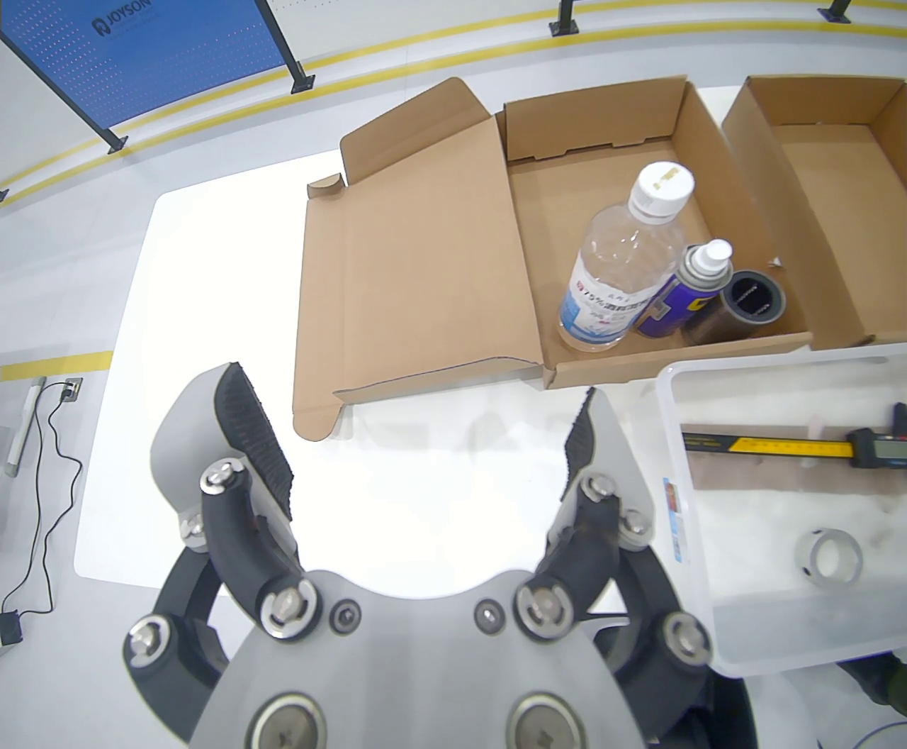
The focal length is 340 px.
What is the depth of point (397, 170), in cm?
42.1
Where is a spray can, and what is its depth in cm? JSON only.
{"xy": [703, 272], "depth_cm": 24.4}
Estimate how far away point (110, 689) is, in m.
1.067
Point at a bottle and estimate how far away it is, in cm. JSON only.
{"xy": [634, 242], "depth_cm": 21.2}
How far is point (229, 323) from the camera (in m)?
0.444
